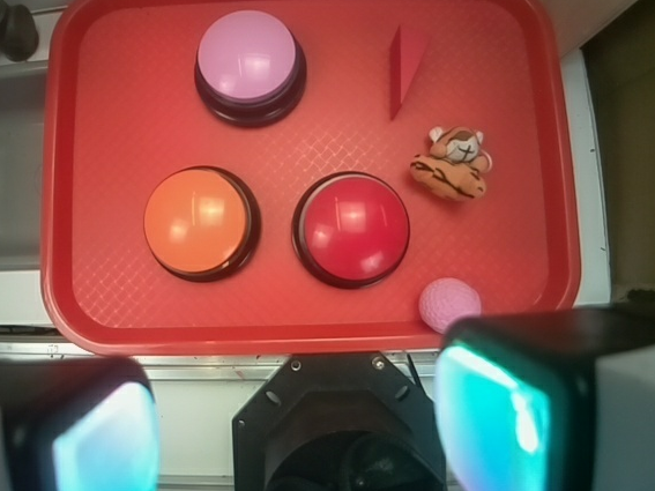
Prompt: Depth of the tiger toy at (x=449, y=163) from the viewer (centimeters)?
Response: 27.8 cm.

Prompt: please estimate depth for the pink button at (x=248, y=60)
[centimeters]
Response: 27.0 cm.

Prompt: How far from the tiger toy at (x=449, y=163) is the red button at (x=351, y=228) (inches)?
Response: 3.4 in.

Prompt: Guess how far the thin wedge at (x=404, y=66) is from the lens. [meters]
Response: 0.277 m.

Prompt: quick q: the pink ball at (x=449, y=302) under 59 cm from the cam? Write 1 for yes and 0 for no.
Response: 1

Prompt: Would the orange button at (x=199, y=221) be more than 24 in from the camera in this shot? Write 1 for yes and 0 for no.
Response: 0

